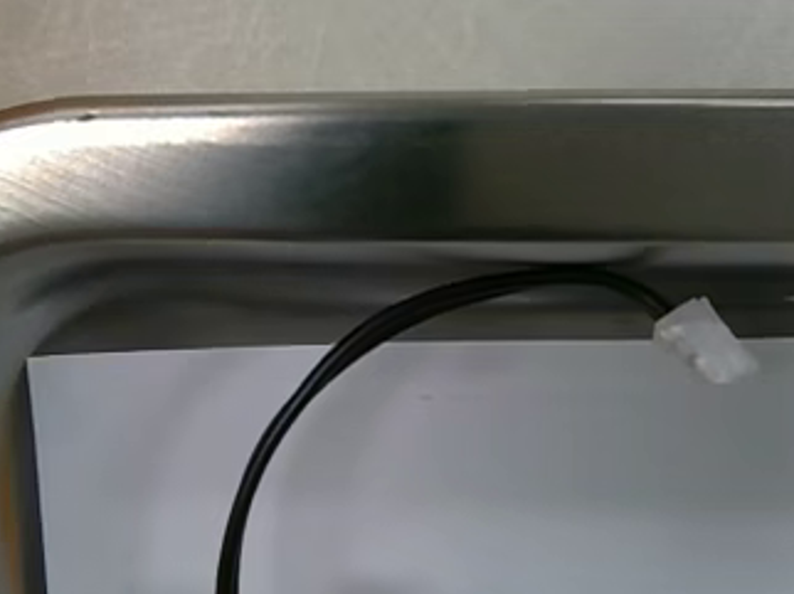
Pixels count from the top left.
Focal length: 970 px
Someone directly in front of the camera, looking back at it, wants to face the white connector. Should they turn right or left? -> Left
Suppose the picture is rotated 270 degrees counterclockwise. Is the white connector then in the top or bottom half? -> Bottom
